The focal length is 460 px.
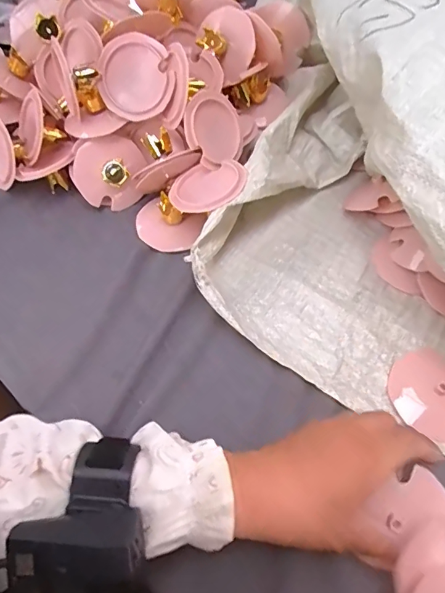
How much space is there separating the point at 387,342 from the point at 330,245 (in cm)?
11.6

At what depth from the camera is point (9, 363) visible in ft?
1.48

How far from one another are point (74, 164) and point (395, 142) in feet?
1.03

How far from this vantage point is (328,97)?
0.52 m

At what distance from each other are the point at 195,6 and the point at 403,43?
10.27 inches

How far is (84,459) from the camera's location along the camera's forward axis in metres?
0.28

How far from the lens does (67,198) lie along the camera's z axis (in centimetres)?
51.3

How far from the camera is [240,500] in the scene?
10.65 inches

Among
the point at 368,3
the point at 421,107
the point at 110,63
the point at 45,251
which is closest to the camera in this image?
the point at 421,107

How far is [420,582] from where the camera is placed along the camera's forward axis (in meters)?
0.26

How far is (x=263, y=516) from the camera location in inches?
10.57

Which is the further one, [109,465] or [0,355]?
[0,355]

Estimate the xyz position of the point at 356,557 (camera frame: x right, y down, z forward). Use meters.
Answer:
(0.092, 0.180, 0.315)

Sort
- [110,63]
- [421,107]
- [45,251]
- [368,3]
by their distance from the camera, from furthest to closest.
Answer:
[45,251]
[110,63]
[368,3]
[421,107]

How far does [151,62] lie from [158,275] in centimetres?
20.7

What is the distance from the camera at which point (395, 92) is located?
347 mm

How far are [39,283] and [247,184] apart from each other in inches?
9.66

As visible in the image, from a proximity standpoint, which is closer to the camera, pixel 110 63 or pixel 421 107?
pixel 421 107

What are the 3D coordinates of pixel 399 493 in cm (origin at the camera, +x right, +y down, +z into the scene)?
(12.2, 13.5, 31.4)

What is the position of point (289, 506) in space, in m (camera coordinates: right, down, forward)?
(0.040, 0.124, 0.271)

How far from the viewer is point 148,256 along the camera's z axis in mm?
468

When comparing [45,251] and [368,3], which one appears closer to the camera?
[368,3]

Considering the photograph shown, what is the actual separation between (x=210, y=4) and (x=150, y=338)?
0.38 meters
